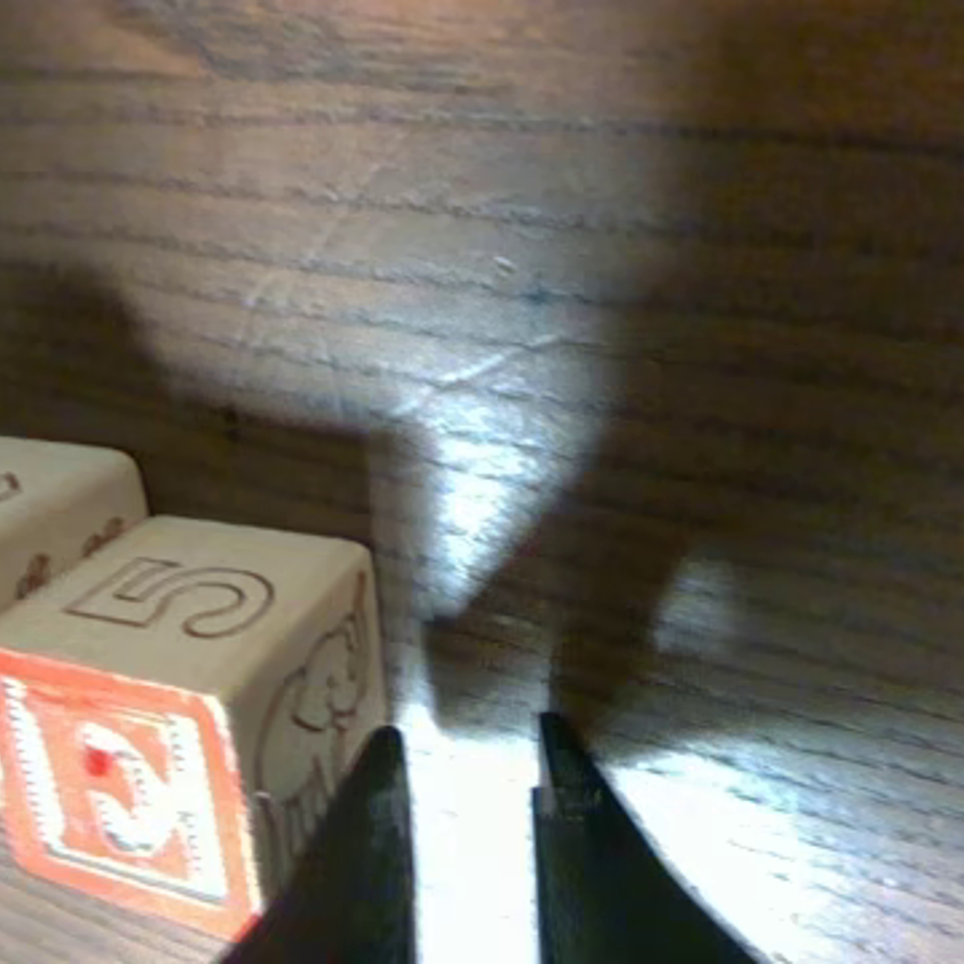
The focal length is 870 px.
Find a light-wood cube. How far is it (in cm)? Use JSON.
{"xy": [178, 678], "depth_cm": 7.6}
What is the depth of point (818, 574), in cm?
8.2
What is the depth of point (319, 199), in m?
0.085
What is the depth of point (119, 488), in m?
0.102
